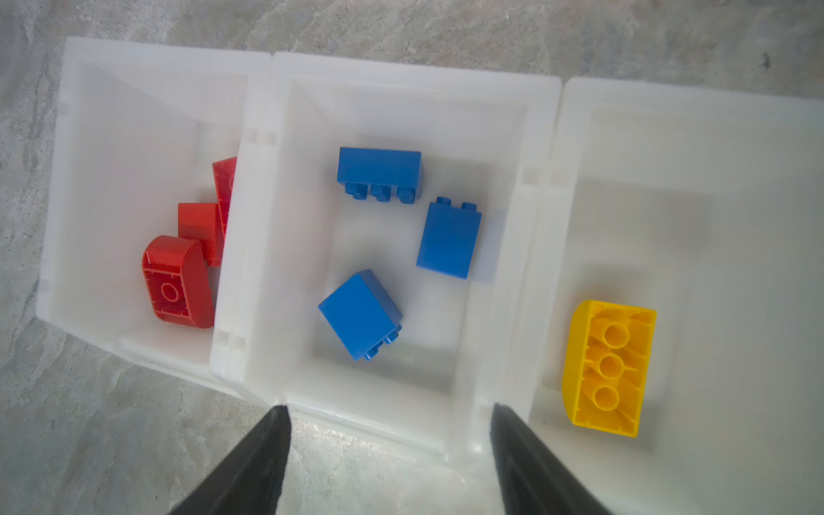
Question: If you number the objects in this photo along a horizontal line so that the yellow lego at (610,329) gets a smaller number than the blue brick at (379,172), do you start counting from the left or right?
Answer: right

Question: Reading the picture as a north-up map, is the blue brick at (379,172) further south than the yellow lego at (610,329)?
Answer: no

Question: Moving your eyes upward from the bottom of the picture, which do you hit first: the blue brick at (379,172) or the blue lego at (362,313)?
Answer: the blue lego

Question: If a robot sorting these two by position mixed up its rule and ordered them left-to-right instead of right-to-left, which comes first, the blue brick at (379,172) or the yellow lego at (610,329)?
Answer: the blue brick

